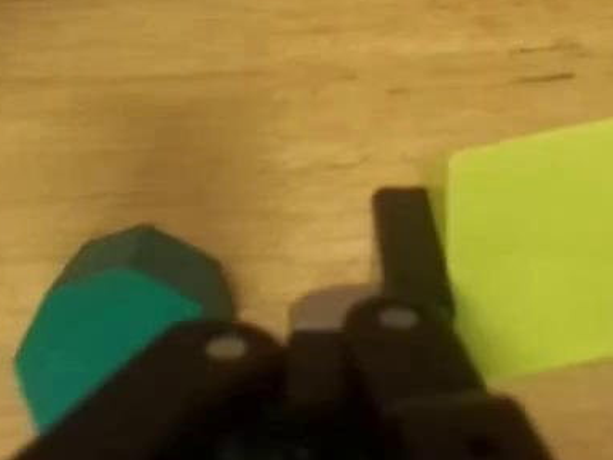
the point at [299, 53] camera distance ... 10 in
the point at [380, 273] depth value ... 6 in
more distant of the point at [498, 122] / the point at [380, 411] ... the point at [498, 122]
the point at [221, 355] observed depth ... 5 in
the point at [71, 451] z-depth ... 4 in
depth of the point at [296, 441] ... 5 in
